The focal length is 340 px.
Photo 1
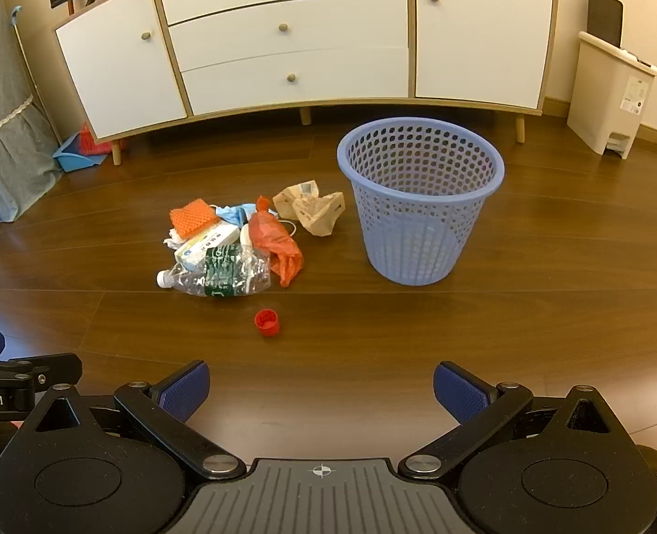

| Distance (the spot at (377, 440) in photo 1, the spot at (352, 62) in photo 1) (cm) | 82.4 |
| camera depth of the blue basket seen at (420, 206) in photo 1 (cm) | 38.3 |
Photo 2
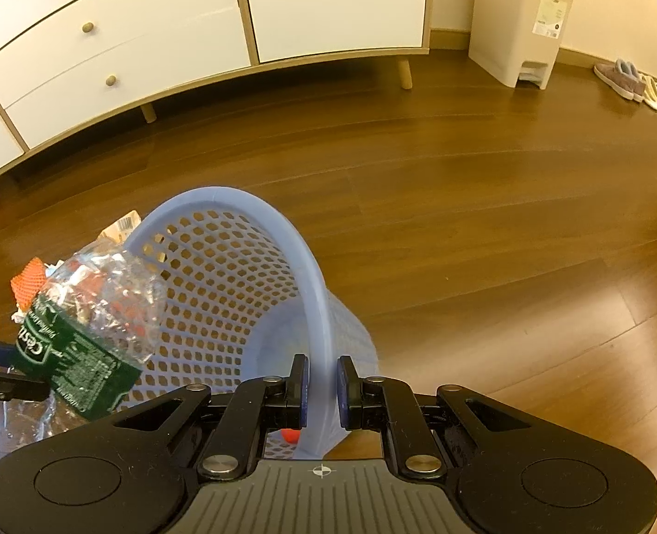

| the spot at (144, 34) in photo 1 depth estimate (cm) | 64.3 |
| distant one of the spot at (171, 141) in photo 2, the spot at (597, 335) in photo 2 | spot at (171, 141) in photo 2 |
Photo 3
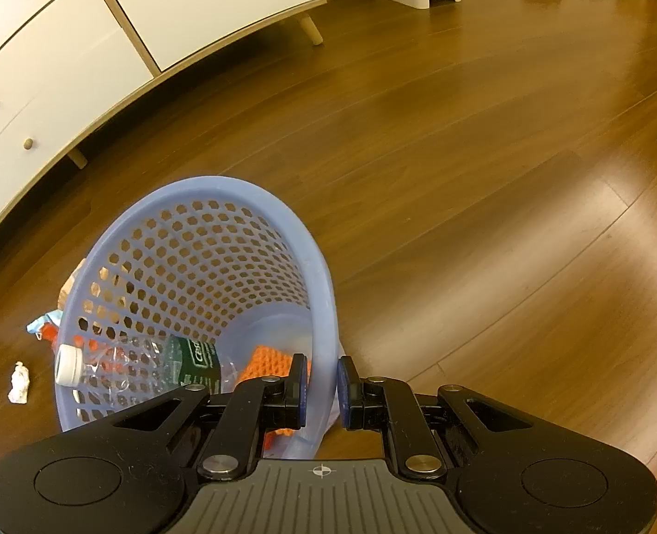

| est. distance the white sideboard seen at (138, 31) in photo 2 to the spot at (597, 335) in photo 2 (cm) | 104.3 |
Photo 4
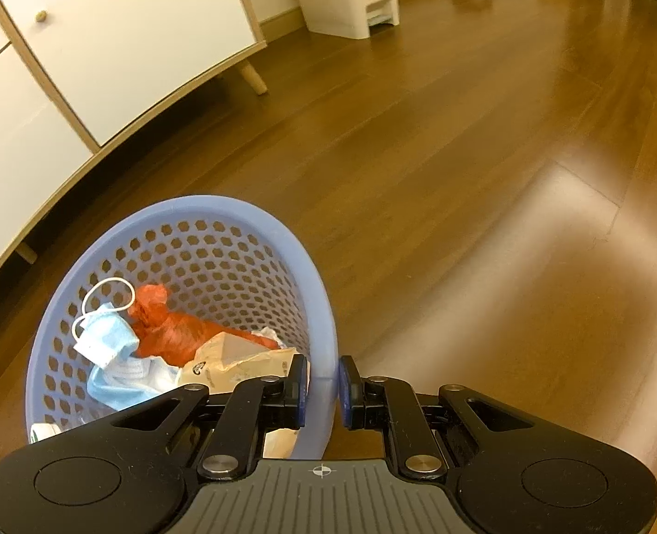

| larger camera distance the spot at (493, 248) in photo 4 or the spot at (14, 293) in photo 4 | spot at (14, 293) in photo 4 |
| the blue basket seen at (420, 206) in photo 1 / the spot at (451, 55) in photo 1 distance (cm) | 56.6 |
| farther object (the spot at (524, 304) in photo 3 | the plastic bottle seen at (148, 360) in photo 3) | spot at (524, 304) in photo 3 |
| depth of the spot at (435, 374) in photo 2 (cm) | 39.2 |
